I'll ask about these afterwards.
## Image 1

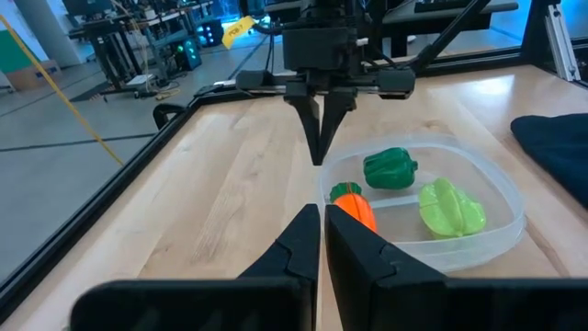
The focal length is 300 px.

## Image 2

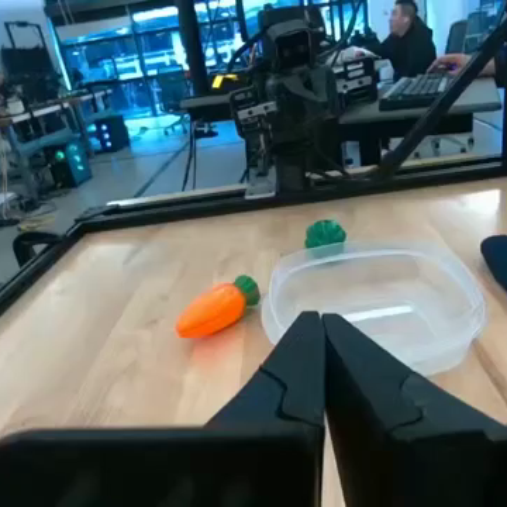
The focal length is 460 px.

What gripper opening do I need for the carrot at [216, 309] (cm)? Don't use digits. Four centimetres
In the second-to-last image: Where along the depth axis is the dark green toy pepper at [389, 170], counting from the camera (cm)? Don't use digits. Thirty-three centimetres
